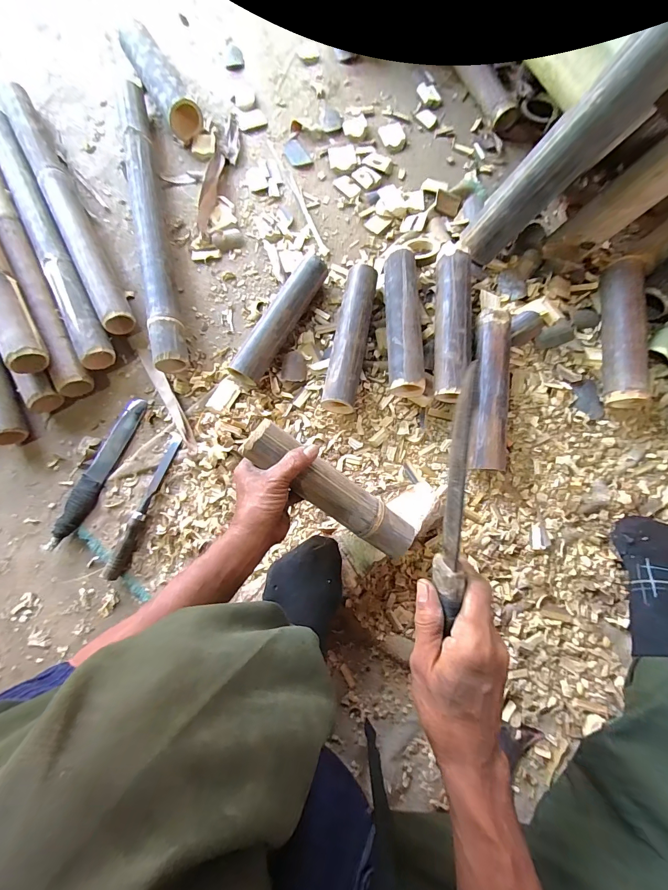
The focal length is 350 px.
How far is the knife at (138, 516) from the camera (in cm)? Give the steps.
Edges: (175, 435), (111, 580)
Actual size across the line of sight ≈ 26.2 cm
Size in pixels = √((175 - 111)² + (580 - 435)²) = 158 px
Depth = focal length · actual size / size in pixels = 350 · 26.2 / 158 = 58.0 cm
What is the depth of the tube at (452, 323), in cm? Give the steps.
Edges: (452, 244), (450, 402)
Actual size across the line of sight ≈ 27.4 cm
Size in pixels = √((452 - 450)² + (402 - 244)²) = 158 px
Depth = focal length · actual size / size in pixels = 350 · 27.4 / 158 = 60.7 cm
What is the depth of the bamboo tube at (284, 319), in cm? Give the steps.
Edges: (321, 258), (240, 380)
Actual size across the line of sight ≈ 26.2 cm
Size in pixels = √((321 - 240)² + (380 - 258)²) = 146 px
Depth = focal length · actual size / size in pixels = 350 · 26.2 / 146 = 62.8 cm
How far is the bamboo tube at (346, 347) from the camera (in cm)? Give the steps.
Edges: (366, 263), (335, 413)
Actual size across the line of sight ≈ 26.8 cm
Size in pixels = √((366 - 335)² + (413 - 263)²) = 153 px
Depth = focal length · actual size / size in pixels = 350 · 26.8 / 153 = 61.3 cm
